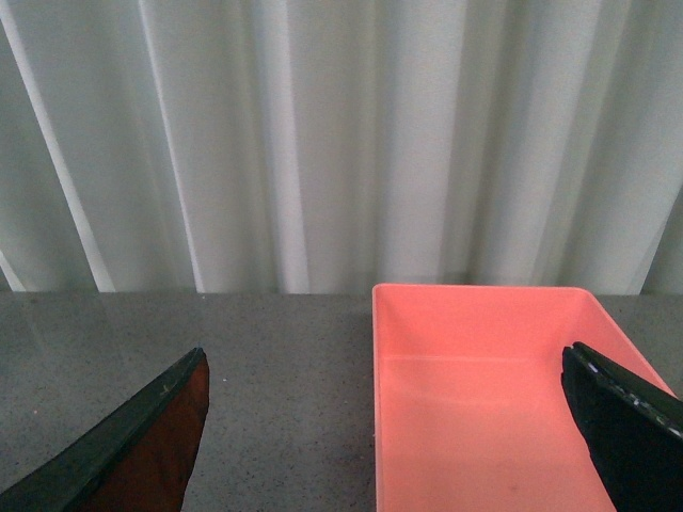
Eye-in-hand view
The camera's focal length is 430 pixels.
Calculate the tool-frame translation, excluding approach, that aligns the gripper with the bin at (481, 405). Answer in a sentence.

The alignment correction needed for the bin at (481, 405) in the gripper's own frame is 14.6 centimeters right and 30.3 centimeters down.

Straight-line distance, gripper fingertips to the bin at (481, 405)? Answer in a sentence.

Measured from the fingertips, the bin at (481, 405) is 41.9 centimeters away.

